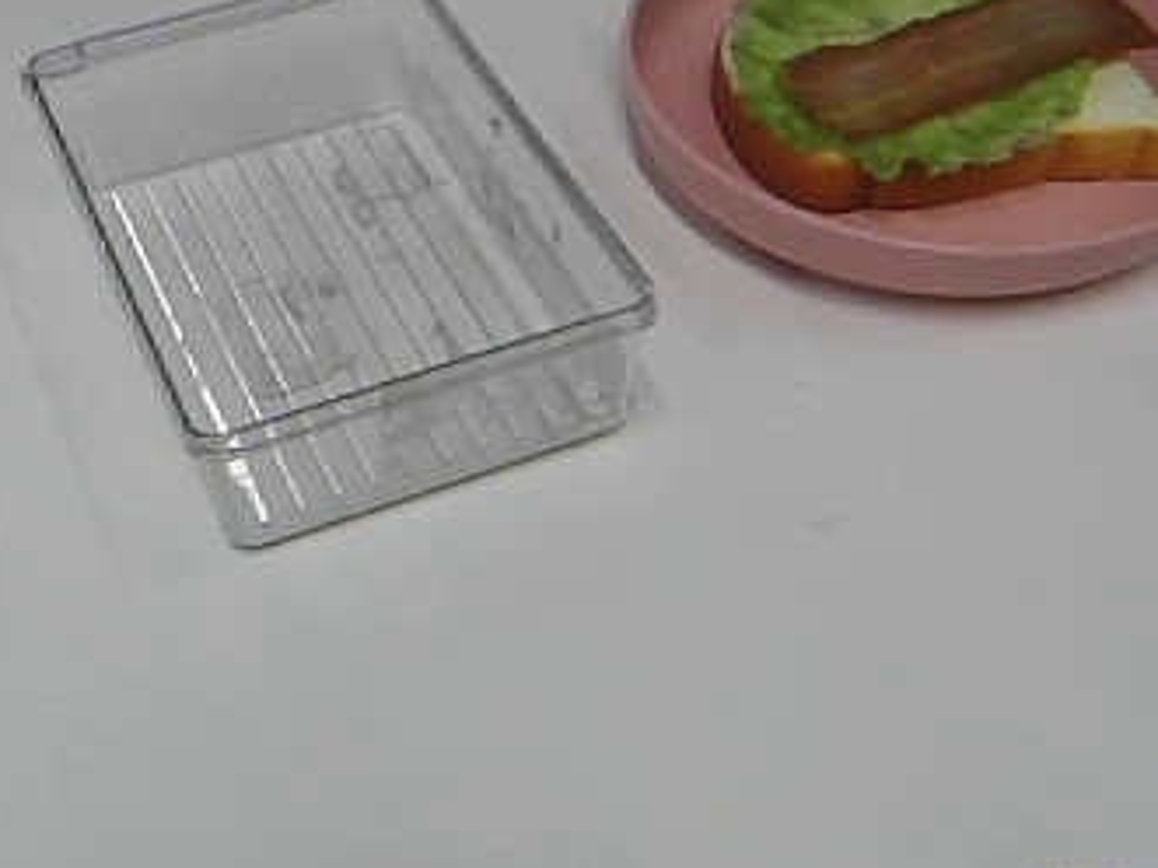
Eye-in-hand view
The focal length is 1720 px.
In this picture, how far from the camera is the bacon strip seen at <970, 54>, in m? 0.557 meters.
